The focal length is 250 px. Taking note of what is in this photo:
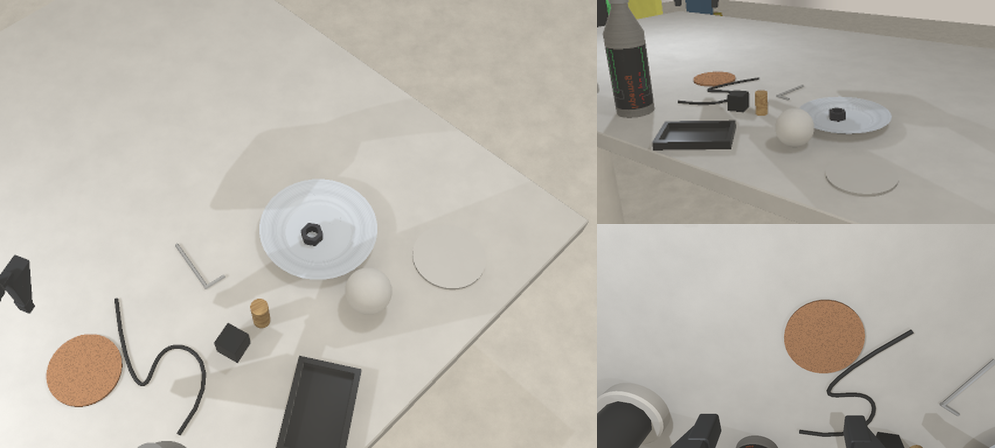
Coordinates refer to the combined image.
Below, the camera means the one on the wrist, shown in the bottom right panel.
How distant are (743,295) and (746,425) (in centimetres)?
18.4

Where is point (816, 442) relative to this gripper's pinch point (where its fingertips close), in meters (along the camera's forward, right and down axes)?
(0.212, 0.036, 0.103)

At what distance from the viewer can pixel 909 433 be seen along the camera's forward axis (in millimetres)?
330

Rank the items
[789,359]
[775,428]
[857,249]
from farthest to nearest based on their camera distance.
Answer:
[775,428], [789,359], [857,249]

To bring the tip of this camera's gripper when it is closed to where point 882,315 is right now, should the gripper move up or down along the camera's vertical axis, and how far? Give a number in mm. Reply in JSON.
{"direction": "up", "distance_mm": 69}

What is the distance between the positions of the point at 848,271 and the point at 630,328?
25.0cm

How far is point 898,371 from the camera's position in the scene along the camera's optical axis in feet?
0.951

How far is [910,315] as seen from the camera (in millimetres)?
260

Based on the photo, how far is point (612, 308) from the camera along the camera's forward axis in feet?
0.891

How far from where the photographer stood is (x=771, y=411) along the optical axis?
1.063 ft

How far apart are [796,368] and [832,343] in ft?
0.179

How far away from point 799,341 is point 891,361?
0.359ft

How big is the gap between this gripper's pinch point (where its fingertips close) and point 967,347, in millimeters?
246

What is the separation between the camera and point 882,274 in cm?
24.3

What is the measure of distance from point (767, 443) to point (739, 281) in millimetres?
222

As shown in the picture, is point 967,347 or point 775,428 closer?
point 967,347

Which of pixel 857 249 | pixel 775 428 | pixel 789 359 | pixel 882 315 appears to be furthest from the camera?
pixel 775 428

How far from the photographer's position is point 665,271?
251 millimetres

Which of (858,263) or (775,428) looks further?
(775,428)

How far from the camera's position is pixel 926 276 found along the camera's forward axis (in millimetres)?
242

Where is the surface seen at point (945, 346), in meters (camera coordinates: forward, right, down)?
(0.273, 0.167, 0.011)

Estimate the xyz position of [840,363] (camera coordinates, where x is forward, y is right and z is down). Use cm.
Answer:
(28.4, 5.2, 3.1)

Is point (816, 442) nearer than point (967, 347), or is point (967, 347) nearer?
point (967, 347)

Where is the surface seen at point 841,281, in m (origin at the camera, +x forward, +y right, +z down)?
(0.248, 0.046, -0.055)

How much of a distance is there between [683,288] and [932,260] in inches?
9.93

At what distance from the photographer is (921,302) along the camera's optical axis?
254mm
